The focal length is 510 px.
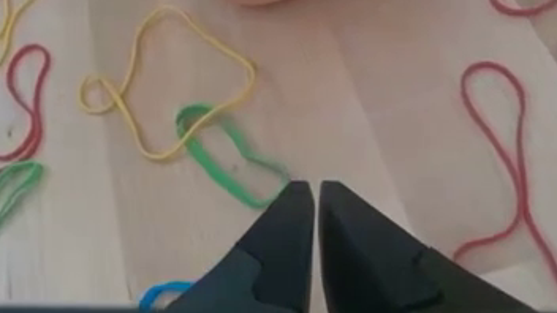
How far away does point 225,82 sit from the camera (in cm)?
28.8

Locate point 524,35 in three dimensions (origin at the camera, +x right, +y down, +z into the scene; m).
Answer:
(0.122, -0.060, 0.256)

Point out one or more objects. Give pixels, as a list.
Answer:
- green band (222, 162)

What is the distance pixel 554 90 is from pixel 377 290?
0.212 meters

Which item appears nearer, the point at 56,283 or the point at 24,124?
the point at 56,283

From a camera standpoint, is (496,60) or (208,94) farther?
(208,94)

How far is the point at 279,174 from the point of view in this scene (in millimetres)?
261

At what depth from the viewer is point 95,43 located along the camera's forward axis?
32.3 centimetres

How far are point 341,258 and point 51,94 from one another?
27.9cm

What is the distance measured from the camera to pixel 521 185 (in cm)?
23.2

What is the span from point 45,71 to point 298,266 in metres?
0.304

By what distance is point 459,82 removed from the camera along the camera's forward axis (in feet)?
0.838

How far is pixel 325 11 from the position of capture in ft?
0.948

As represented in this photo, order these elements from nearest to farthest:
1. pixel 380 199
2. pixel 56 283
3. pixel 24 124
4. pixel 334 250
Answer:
pixel 334 250 < pixel 380 199 < pixel 56 283 < pixel 24 124

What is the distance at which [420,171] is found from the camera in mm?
245

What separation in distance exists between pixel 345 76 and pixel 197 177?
0.310 feet

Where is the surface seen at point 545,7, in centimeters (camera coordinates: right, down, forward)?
(13.4, -7.5, 25.8)

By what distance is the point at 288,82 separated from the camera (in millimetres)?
278
